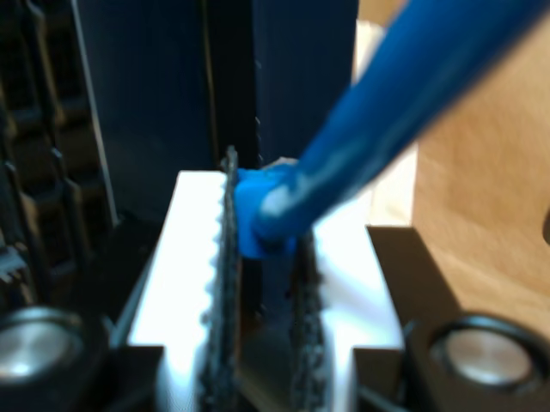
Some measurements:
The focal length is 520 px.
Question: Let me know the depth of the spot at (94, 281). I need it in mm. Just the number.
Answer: 78

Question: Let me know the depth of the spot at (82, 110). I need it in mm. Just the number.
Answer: 299

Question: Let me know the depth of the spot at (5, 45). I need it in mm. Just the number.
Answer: 263

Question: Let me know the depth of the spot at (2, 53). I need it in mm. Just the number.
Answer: 263

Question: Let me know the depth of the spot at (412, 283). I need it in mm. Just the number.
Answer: 80

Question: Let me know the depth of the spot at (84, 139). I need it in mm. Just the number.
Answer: 306

